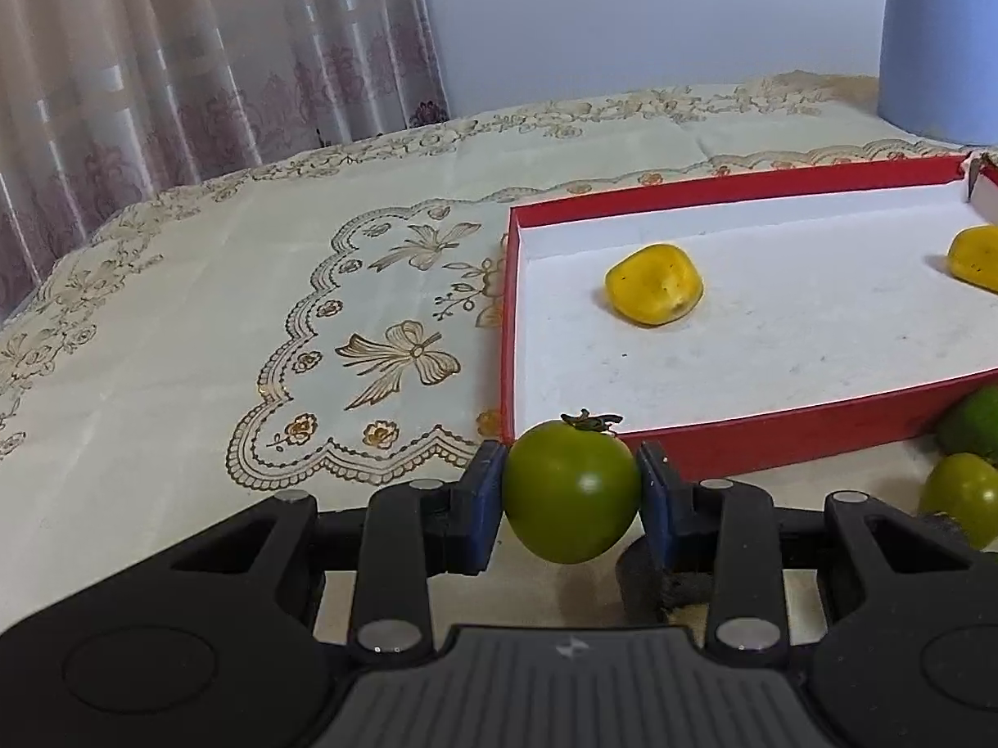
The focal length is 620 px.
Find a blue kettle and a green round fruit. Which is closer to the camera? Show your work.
Blue kettle: at (955, 39), depth: about 43.1 cm
Green round fruit: at (568, 479), depth: about 12.9 cm
Comparison: 12.9 < 43.1
Closer to the camera: green round fruit
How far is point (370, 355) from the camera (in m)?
0.308
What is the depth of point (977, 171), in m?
0.348
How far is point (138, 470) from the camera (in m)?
0.248
